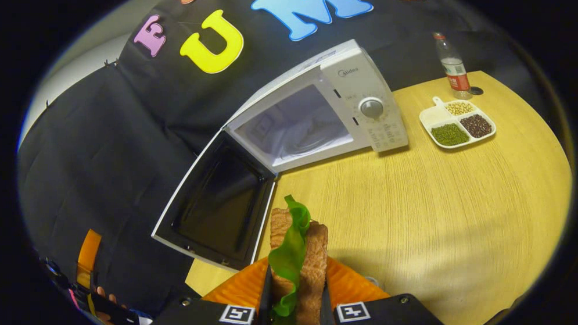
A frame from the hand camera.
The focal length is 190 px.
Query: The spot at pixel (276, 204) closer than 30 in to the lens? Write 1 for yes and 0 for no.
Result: 1
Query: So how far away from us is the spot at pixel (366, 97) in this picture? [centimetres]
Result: 27.3 cm
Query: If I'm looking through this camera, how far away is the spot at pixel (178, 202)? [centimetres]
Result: 29.2 cm
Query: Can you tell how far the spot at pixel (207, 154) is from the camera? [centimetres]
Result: 39.3 cm
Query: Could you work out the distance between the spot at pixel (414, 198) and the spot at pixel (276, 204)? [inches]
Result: 13.2 in
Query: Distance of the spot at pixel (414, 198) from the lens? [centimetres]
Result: 25.5 cm
